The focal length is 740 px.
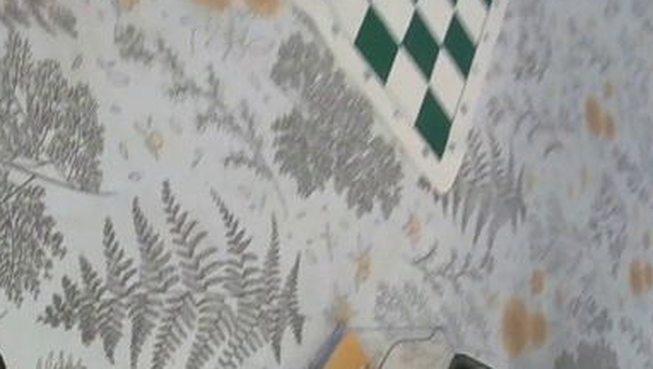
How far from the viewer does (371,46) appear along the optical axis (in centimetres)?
47.2

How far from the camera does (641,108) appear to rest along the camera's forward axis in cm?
86.2

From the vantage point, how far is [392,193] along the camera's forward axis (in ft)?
1.553

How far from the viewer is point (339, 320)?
0.418m

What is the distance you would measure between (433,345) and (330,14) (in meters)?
0.221

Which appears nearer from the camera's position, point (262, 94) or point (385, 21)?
point (262, 94)

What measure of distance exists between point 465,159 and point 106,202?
311 mm

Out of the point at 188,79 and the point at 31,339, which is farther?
the point at 188,79

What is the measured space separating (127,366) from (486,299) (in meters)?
0.321

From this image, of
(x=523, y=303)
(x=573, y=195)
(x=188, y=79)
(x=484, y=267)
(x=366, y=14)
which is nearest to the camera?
(x=188, y=79)

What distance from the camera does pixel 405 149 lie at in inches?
19.28

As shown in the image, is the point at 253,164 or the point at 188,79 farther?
the point at 253,164

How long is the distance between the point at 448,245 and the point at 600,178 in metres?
0.293

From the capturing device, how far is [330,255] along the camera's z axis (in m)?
0.420

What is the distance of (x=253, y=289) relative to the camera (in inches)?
14.47

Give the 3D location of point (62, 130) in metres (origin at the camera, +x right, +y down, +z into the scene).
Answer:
(-0.109, -0.022, 0.295)

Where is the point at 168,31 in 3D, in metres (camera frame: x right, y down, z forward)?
(-0.075, -0.071, 0.347)

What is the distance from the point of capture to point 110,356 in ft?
0.974

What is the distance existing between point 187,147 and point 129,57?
4.9 cm

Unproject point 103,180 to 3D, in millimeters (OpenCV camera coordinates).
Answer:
(-95, -2, 307)

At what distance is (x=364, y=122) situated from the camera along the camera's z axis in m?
0.461

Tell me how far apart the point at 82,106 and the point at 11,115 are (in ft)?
0.110

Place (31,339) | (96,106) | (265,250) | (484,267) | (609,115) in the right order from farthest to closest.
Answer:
(609,115) → (484,267) → (265,250) → (96,106) → (31,339)
